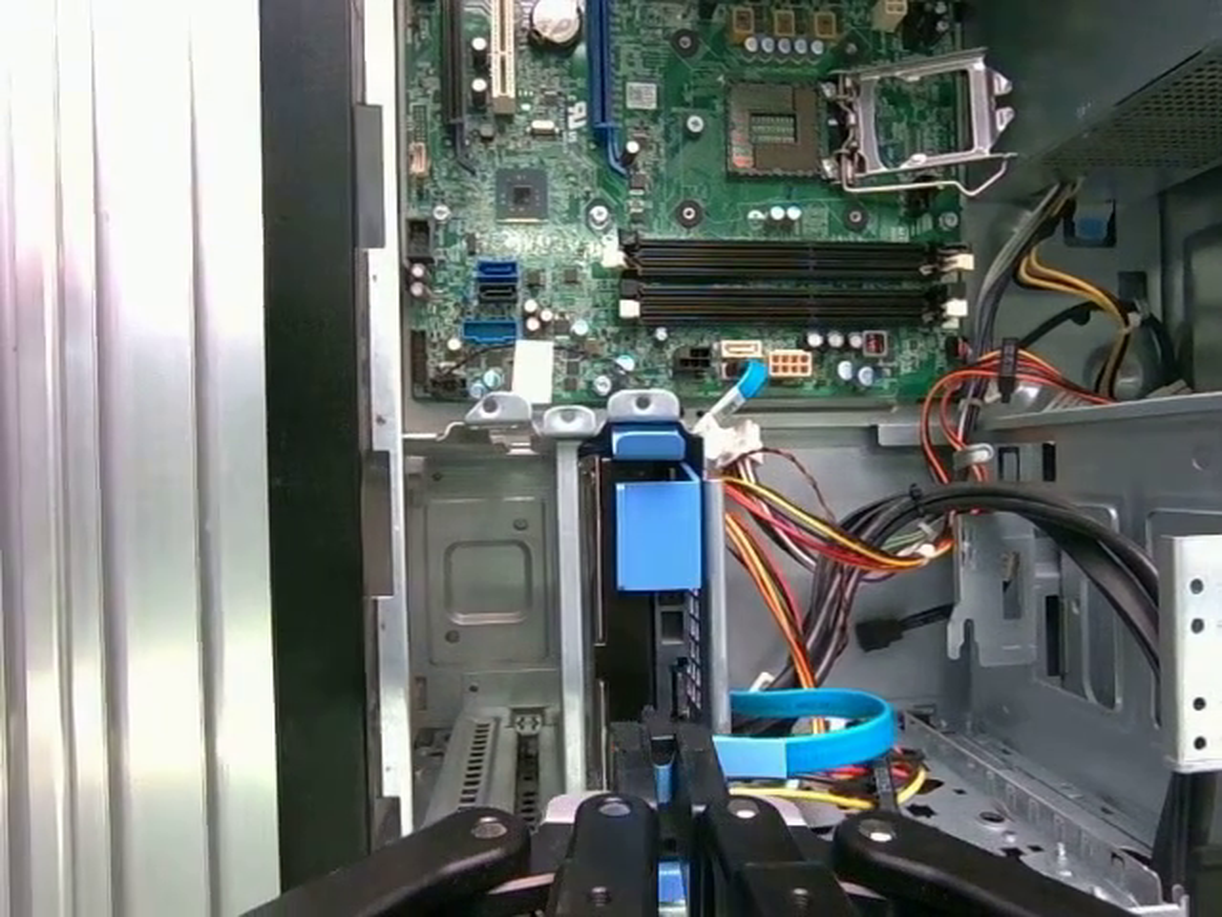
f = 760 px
<question>The square chip seen at (774, 115) — how wide is it in reality (m)? A rough figure will do. Answer in JSON.</question>
<answer>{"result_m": 0.04}</answer>
